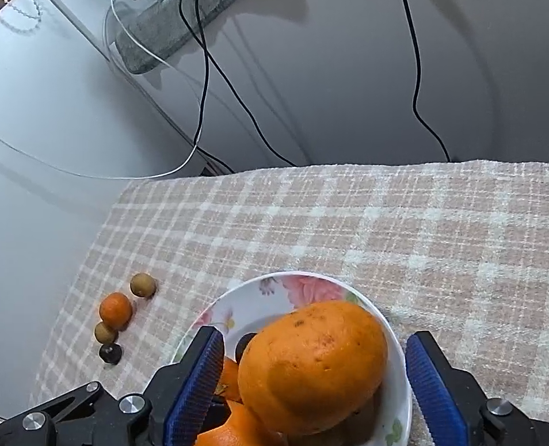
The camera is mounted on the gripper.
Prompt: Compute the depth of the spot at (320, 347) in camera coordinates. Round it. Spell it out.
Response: five inches

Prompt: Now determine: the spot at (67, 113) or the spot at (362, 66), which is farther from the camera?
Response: the spot at (67, 113)

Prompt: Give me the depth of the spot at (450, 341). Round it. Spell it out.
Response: seven inches

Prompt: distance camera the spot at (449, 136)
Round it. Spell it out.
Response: sixteen inches

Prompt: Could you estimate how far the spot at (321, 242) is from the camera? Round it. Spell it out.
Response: eleven inches

